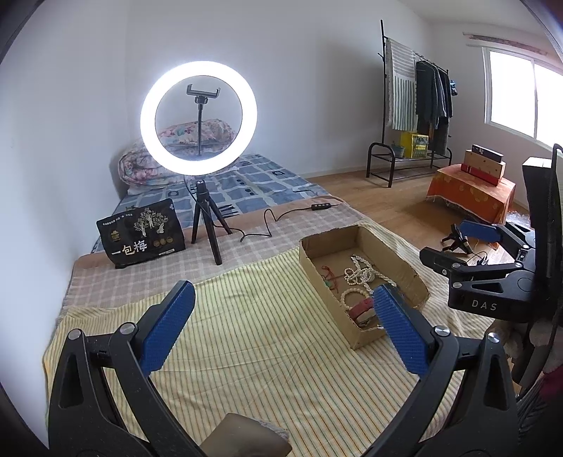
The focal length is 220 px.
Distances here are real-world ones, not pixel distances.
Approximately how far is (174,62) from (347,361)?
1856 mm

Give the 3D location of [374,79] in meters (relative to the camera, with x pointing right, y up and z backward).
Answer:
(0.988, 1.528, -1.801)

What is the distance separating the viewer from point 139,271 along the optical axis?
0.463 meters

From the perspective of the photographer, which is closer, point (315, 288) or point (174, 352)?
point (174, 352)

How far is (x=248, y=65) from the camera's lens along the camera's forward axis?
1356mm

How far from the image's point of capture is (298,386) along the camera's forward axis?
9.70 inches

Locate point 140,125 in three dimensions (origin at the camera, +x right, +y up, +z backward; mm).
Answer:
(-289, 197, -341)

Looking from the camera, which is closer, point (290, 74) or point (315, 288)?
point (315, 288)

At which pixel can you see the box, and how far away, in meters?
[398,262], 0.395 meters

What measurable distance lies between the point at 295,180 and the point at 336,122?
1.193 meters

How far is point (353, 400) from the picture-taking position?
215mm

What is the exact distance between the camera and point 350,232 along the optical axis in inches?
19.96

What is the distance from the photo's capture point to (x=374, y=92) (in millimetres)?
1878

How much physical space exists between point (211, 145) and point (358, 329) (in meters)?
1.129

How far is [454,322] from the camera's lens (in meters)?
0.289

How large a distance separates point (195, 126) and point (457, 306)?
4.171ft

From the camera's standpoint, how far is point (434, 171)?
2361 mm

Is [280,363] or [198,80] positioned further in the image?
[198,80]
